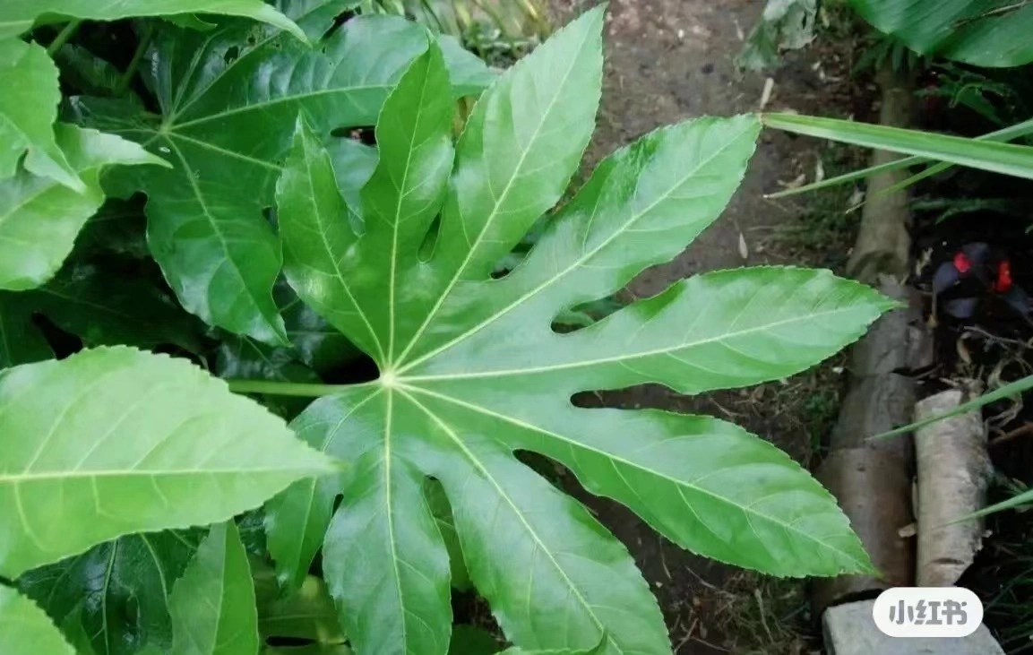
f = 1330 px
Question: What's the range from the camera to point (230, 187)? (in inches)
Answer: About 37.0in from the camera.

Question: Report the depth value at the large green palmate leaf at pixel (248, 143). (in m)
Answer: That's 0.963m.

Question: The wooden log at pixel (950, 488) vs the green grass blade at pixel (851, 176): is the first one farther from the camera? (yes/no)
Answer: Yes

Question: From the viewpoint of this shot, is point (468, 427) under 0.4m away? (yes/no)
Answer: No

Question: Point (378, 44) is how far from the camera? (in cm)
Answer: Somewhere near 96.7cm.

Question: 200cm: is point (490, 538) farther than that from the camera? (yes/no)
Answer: No

